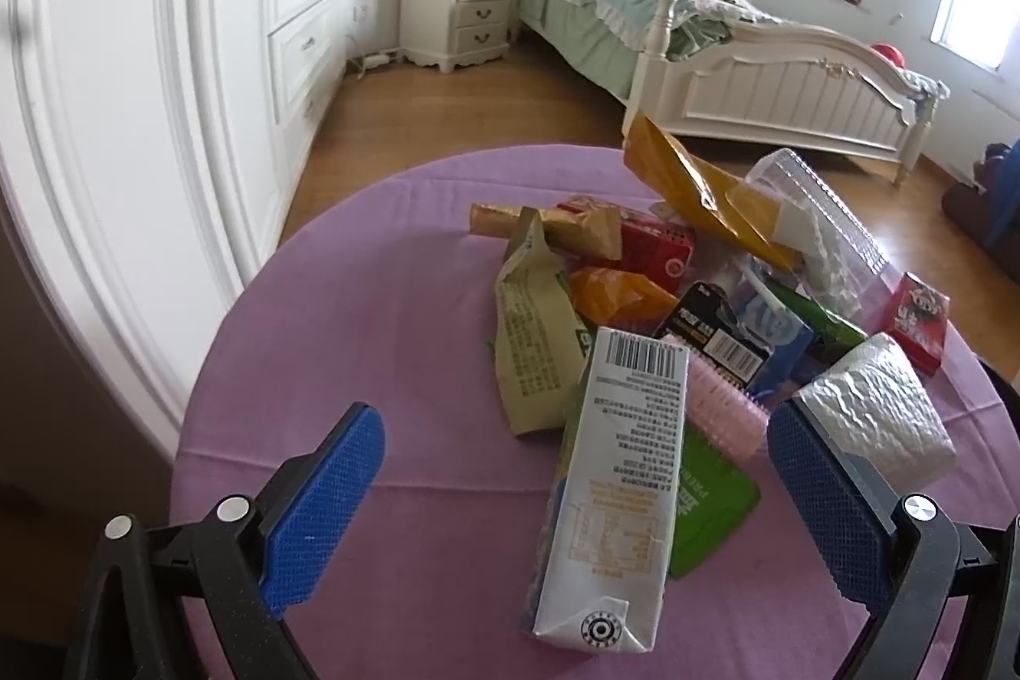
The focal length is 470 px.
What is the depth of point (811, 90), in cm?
170.5
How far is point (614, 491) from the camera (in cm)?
14.2
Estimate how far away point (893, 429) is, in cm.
20.1
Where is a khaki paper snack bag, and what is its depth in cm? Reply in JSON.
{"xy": [532, 336], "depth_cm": 25.5}
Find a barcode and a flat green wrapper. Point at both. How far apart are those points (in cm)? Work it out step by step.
Barcode: at (644, 355), depth ≈ 18.1 cm
Flat green wrapper: at (709, 505), depth ≈ 19.7 cm
Offset across the image ≈ 8.4 cm
Depth offset = 19.7 − 18.1 = 1.6 cm
Total distance = √(offset across the image² + depth offset²) = √(8.4² + 1.6²) = 8.6 cm
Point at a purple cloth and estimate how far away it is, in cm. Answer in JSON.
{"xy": [383, 306], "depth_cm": 26.0}
